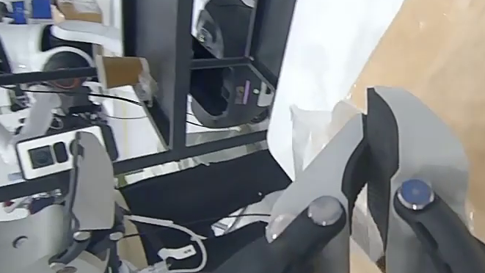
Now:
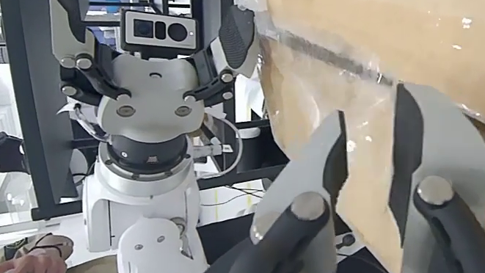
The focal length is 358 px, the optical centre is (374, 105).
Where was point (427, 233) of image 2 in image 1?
on the gripper
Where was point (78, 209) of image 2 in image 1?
out of view
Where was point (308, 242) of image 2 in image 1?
on the gripper
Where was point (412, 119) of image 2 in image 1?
on the gripper
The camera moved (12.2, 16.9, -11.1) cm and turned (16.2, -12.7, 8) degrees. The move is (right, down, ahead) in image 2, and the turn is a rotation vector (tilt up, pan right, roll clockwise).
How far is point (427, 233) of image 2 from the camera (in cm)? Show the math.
Same point in image 1: it moves with the camera, so can't triangulate
Estimated depth ≈ 7.8 cm
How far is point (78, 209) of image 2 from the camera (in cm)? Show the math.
Same point in image 1: out of view, so can't triangulate
Estimated depth ≈ 66.3 cm
